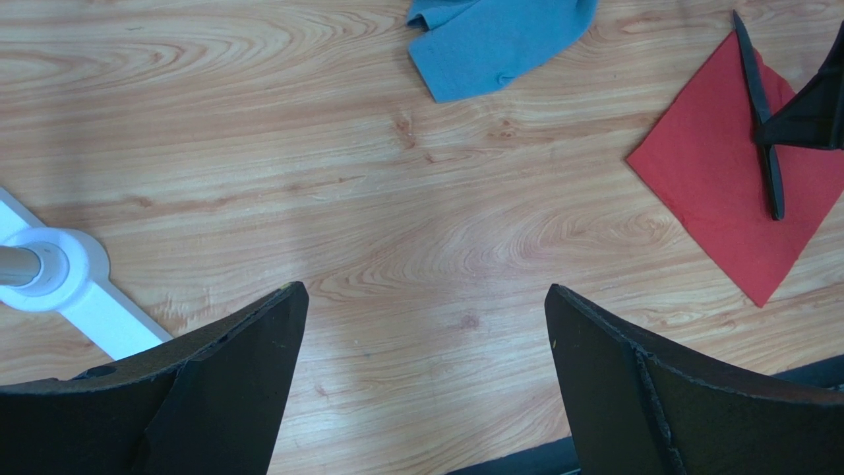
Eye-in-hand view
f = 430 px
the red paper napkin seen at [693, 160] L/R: right
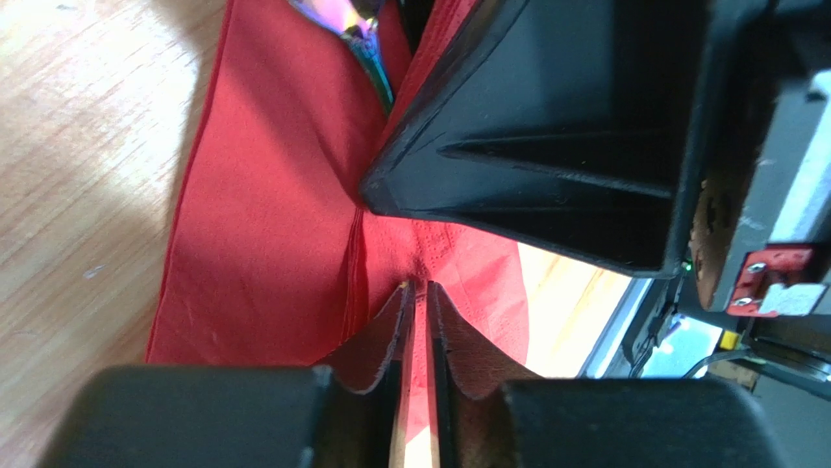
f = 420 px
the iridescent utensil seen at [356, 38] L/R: left
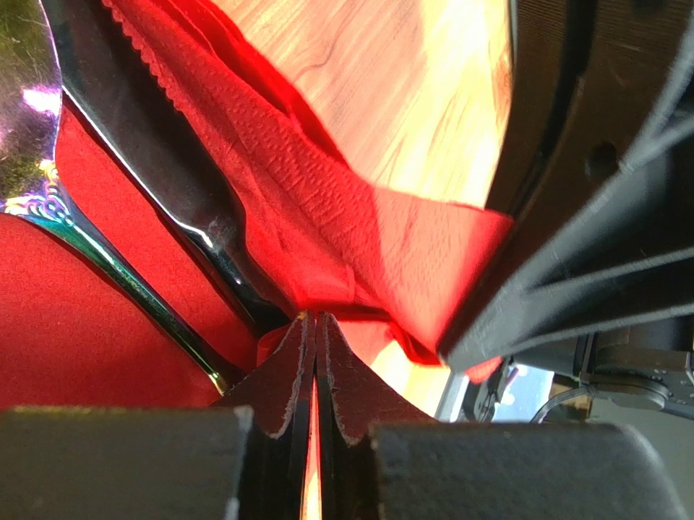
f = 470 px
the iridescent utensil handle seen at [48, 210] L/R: left
